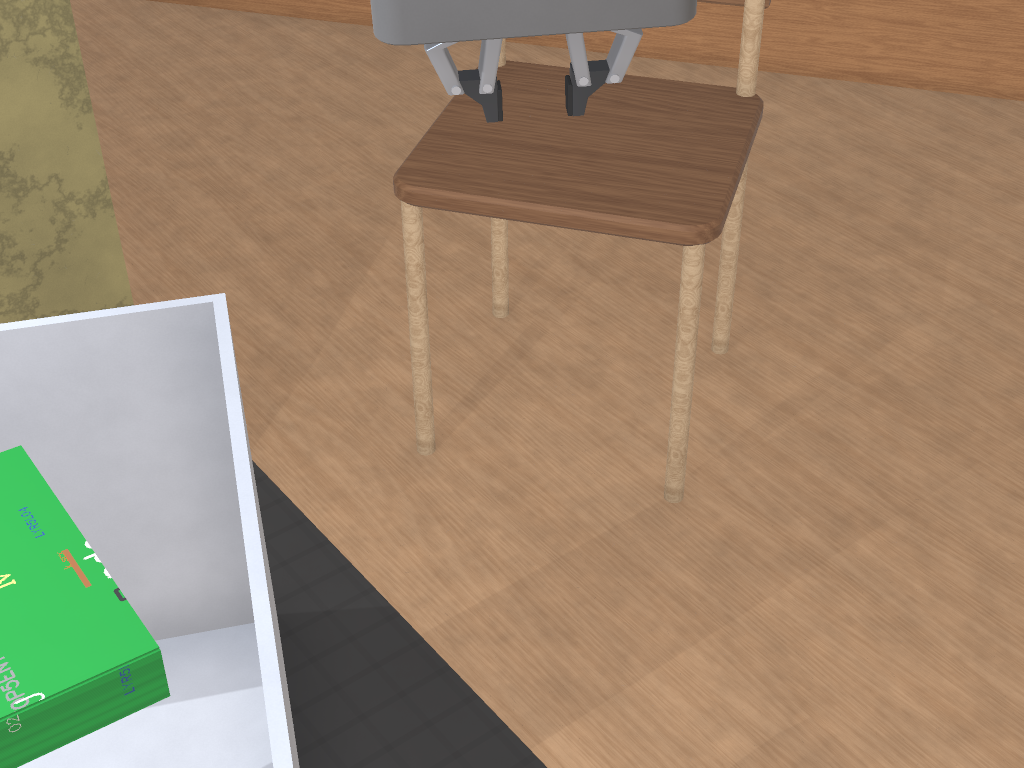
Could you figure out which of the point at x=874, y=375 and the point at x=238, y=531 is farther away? the point at x=874, y=375
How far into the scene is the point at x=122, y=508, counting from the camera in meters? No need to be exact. 0.7 metres
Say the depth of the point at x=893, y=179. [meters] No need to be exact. 2.7 metres
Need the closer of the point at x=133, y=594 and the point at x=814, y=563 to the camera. the point at x=133, y=594
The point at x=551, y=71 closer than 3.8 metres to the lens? yes
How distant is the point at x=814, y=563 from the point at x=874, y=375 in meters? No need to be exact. 0.5 metres
